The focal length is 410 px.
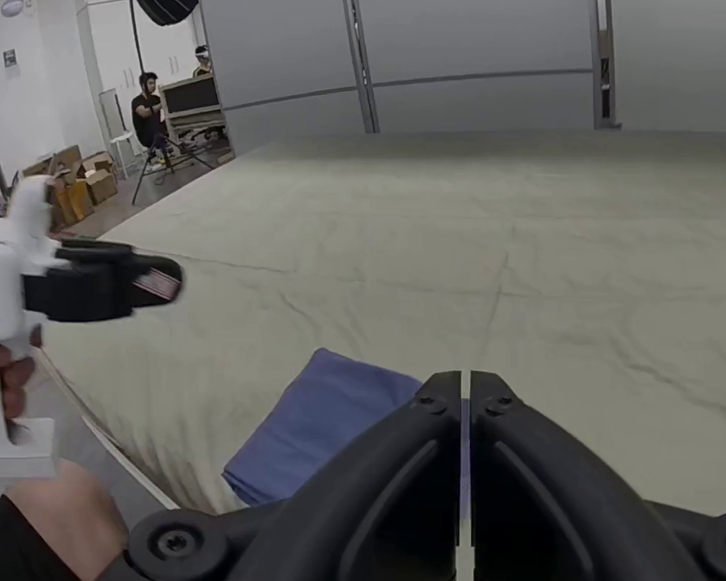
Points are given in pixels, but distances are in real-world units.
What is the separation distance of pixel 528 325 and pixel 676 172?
55.6cm

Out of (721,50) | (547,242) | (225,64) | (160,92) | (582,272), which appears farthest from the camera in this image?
(160,92)

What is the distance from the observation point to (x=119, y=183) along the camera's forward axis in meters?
4.11

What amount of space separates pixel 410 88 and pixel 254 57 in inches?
34.85

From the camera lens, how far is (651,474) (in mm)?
271

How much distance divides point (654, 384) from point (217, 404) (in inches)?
19.12

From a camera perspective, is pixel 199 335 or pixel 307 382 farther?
pixel 199 335

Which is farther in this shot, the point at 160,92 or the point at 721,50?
the point at 160,92

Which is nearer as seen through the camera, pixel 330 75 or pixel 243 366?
pixel 243 366

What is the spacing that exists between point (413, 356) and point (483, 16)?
1.39 m

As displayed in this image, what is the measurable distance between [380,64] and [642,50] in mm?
1074

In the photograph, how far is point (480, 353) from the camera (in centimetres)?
44.7

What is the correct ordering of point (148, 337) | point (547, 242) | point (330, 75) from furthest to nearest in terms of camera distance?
point (330, 75) > point (148, 337) > point (547, 242)

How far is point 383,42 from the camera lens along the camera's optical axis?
150.0 centimetres

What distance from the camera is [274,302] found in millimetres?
626

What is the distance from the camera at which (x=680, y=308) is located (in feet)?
1.28

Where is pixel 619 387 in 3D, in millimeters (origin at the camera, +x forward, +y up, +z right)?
(349, -108, 246)

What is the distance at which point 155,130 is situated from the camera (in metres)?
4.07

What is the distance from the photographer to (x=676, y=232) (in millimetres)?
497

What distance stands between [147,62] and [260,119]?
4.89 m

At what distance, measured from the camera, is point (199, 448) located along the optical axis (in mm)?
439

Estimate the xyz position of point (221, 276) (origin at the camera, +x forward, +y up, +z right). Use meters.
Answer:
(0.730, 0.018, -0.258)

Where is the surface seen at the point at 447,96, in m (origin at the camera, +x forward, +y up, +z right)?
(1.509, 0.784, 0.324)
